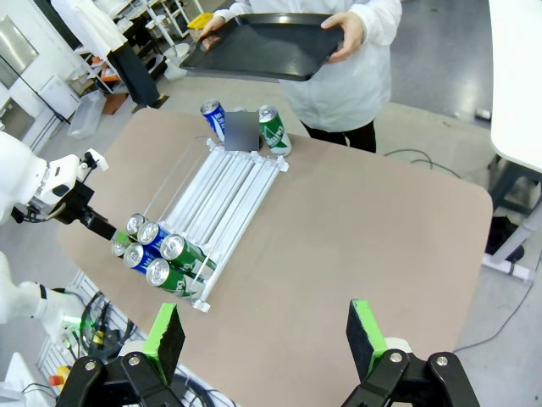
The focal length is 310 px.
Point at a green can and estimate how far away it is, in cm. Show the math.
Pixel: (272, 127)
Edges: (263, 135), (284, 126)
Span in pixels = √((284 - 263)² + (135 - 126)²) = 23 px
Physical span ≈ 5.0 cm
Distance from the camera = focal length · physical span / span in pixels = 310 · 5.0 / 23 = 67.4 cm
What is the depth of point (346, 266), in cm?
56.7
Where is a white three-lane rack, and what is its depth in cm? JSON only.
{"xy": [218, 186], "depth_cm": 74.6}
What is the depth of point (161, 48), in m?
3.060
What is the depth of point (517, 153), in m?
0.549
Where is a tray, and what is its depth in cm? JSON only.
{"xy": [283, 46], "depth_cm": 62.2}
